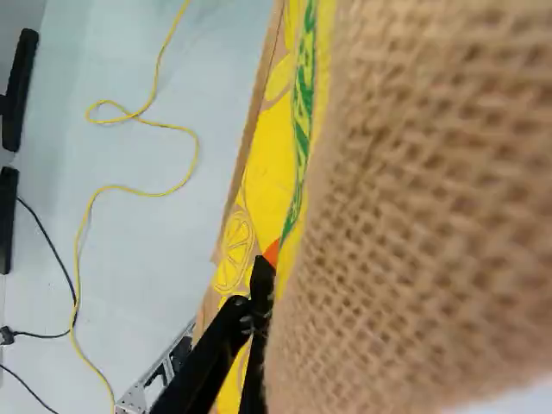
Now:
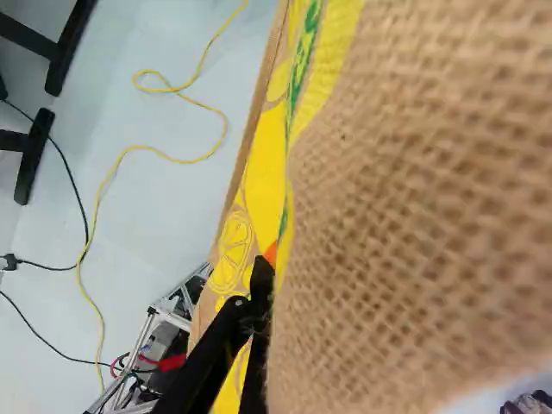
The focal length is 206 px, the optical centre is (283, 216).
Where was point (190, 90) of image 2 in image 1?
[150, 113]
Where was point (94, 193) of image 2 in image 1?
[72, 248]
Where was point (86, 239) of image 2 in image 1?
[74, 299]
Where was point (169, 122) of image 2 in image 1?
[134, 152]
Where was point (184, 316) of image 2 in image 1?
hidden
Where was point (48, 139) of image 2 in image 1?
[17, 200]
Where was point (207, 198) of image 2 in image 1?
[193, 231]
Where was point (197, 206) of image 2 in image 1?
[184, 241]
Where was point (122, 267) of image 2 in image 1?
[117, 325]
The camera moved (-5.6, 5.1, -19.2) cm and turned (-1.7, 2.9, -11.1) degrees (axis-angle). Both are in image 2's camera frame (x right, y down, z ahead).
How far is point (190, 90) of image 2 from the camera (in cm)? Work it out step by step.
Match in image 1: (150, 113)
Lens distortion: small
Corrected for the turn = (150, 113) rotated by (1.7, -2.9, 11.1) degrees = (157, 76)
Shift in x = 157 − 190 = -33 px
Pixels from centre = 157 − 283 = -126 px
Depth = (focal length × move right − pixels from centre × move ahead) ÷ shift = (206 × (-5.6) − (-126) × (-19.2)) ÷ (-33) = (-1153.6 − 2419.2) ÷ (-33) = -3572.8 ÷ (-33) = 108.3 cm
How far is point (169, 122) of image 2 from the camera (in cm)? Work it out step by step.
Match in image 1: (134, 152)
Lens distortion: small
Corrected for the turn = (134, 152) rotated by (1.7, -2.9, 11.1) degrees = (132, 113)
Shift in x = 132 − 169 = -37 px
Pixels from centre = 132 − 283 = -151 px
Depth = (focal length × move right − pixels from centre × move ahead) ÷ shift = (206 × (-5.6) − (-151) × (-19.2)) ÷ (-37) = (-1153.6 − 2899.2) ÷ (-37) = -4052.8 ÷ (-37) = 109.5 cm
